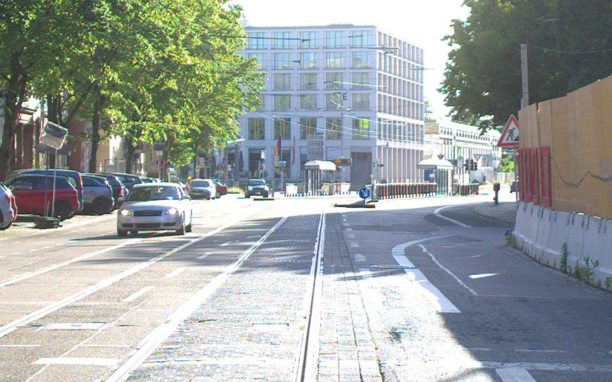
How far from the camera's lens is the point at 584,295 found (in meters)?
22.9

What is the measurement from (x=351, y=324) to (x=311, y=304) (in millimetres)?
2507

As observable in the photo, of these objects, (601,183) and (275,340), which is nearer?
(275,340)

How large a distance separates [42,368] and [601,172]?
1608 centimetres

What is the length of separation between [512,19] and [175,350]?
60529 mm

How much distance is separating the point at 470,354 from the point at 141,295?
750cm

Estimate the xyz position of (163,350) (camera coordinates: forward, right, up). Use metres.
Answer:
(15.00, -1.22, -1.35)

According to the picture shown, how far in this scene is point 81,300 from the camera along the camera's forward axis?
20558 millimetres

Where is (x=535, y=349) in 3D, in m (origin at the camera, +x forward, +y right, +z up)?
(15.41, 2.02, -1.39)

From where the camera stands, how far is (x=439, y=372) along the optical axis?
44.0 ft

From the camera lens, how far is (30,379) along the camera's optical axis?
1285 cm

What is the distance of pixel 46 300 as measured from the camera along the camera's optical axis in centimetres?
2060

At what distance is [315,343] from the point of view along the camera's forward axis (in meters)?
15.7

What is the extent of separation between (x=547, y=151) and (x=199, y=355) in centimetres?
2240

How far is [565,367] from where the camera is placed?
13924mm

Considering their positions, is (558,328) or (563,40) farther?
(563,40)

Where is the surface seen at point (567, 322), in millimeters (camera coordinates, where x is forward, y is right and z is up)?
(18336, 2753, -1376)

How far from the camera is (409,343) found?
51.4 feet

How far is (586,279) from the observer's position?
27057 mm

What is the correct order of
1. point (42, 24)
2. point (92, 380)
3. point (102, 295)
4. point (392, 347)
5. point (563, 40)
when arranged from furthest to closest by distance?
point (563, 40)
point (42, 24)
point (102, 295)
point (392, 347)
point (92, 380)

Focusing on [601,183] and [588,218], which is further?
[588,218]

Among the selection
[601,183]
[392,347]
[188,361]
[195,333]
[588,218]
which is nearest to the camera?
[188,361]

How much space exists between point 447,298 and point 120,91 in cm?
5921
